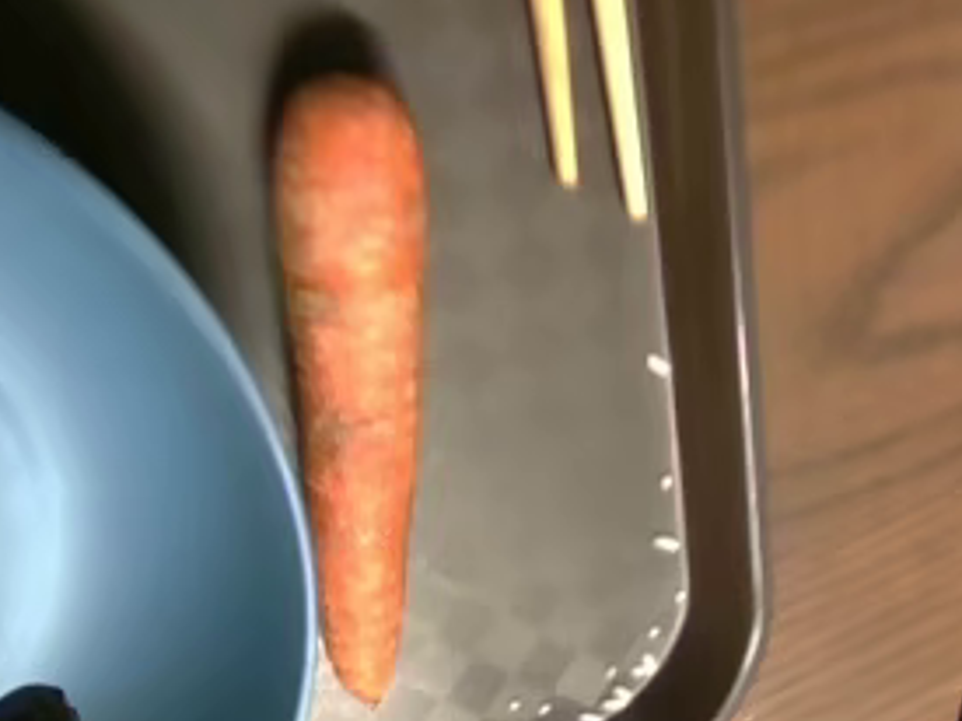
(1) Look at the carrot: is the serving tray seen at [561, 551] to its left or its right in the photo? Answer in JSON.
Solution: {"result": "right"}
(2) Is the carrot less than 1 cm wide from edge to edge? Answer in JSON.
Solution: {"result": false}
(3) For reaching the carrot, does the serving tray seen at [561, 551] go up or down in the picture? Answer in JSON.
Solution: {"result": "up"}
